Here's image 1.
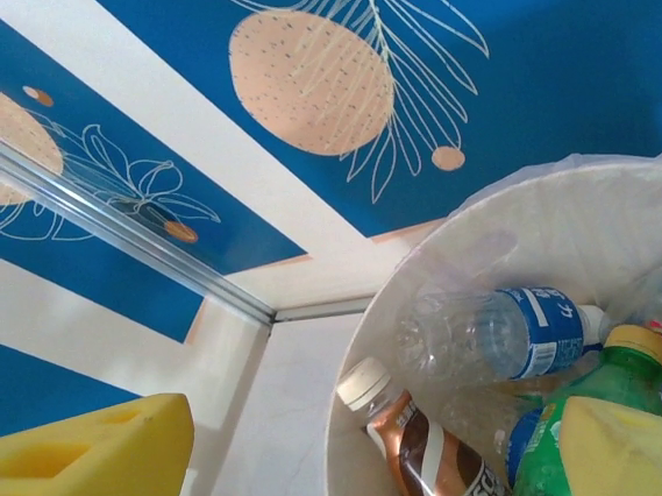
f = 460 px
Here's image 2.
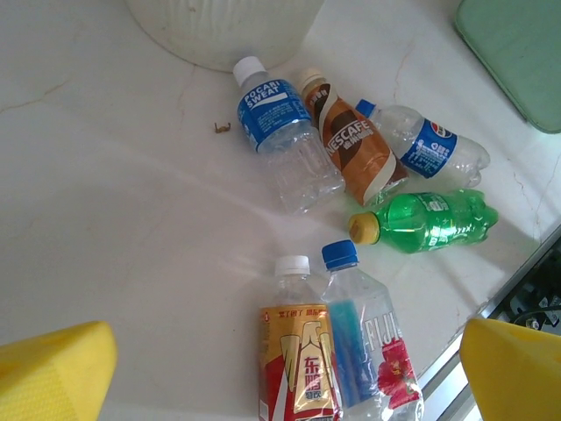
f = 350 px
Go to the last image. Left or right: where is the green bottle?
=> Right
